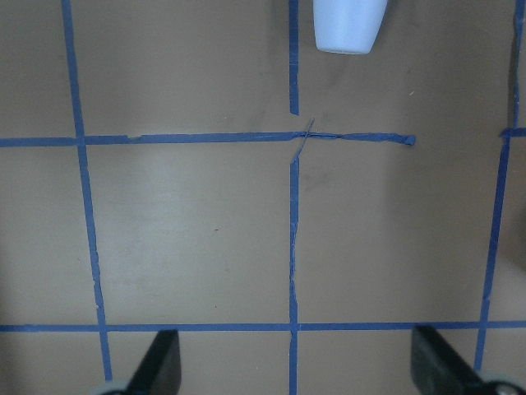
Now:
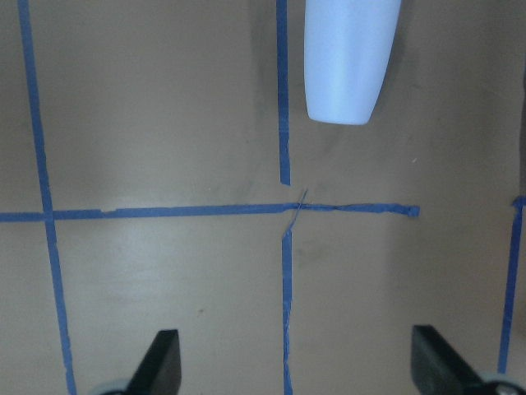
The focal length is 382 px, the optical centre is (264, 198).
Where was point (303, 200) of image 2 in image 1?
[310, 129]
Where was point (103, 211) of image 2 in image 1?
[129, 137]
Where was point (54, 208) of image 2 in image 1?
[86, 134]
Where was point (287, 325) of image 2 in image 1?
[293, 245]
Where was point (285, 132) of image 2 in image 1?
[295, 65]
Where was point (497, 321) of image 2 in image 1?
[484, 244]
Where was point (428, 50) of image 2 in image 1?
out of view
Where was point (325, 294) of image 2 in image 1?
[328, 216]
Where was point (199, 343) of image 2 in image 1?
[214, 260]
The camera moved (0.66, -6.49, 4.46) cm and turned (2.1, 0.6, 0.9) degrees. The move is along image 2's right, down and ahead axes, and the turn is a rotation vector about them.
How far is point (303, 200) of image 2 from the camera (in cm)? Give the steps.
In image 1: (310, 129)
Lens distortion: small
Corrected for the turn = (310, 129) rotated by (-2.1, -0.6, -0.9) degrees = (305, 143)
Disparity in y = 143 - 200 = -57 px
Pixels from centre = 143 - 198 = -55 px
Depth = (focal length × move down - pixels from centre × move ahead) / disparity = (382 × (-6.49) - (-55) × 4.46) / (-57) = (-2479.18 - (-245.3)) / (-57) = -2233.88 / (-57) = 39.2 cm
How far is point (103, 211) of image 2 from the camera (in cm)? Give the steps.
In image 1: (129, 137)
Lens distortion: small
Corrected for the turn = (129, 137) rotated by (-2.1, -0.6, -0.9) degrees = (124, 153)
Disparity in y = 153 - 211 = -58 px
Pixels from centre = 153 - 198 = -45 px
Depth = (focal length × move down - pixels from centre × move ahead) / disparity = (382 × (-6.49) - (-45) × 4.46) / (-58) = (-2479.18 - (-200.7)) / (-58) = -2278.48 / (-58) = 39.3 cm
